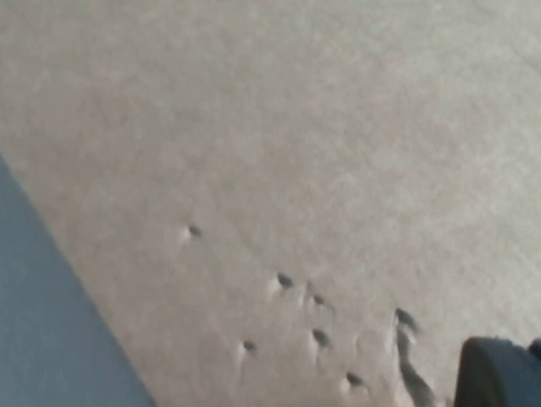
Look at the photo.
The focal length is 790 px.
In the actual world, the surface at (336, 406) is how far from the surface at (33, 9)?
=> 0.089 m
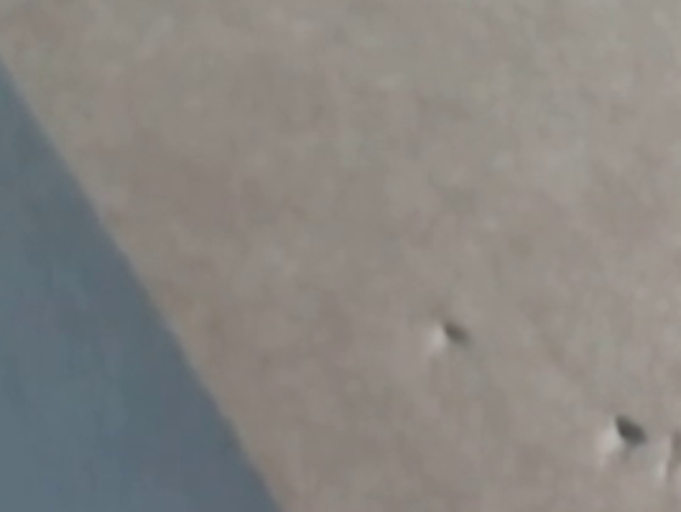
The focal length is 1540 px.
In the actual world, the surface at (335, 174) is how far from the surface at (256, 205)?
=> 0.008 m
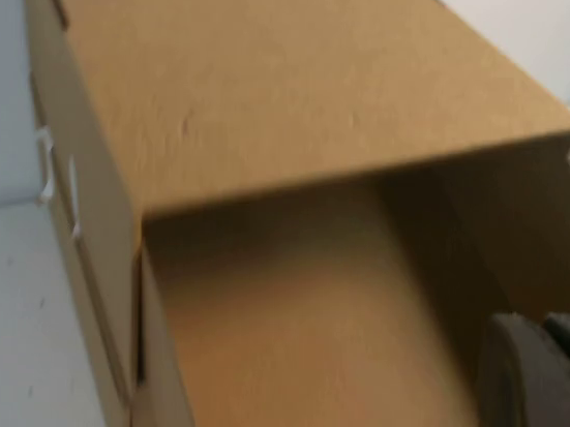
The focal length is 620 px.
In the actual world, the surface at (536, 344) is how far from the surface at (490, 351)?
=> 0.013 m
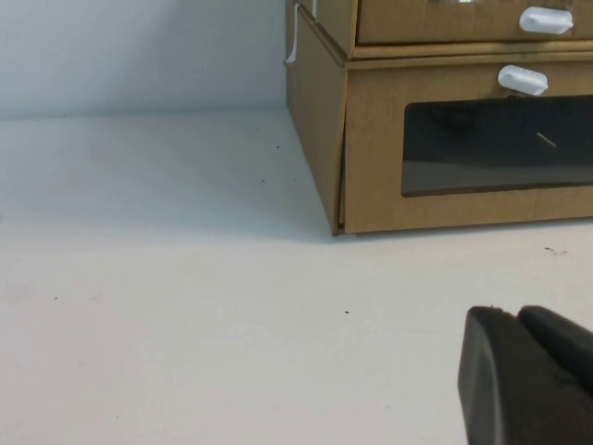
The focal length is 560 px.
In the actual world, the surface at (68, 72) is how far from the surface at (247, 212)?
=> 0.311 m
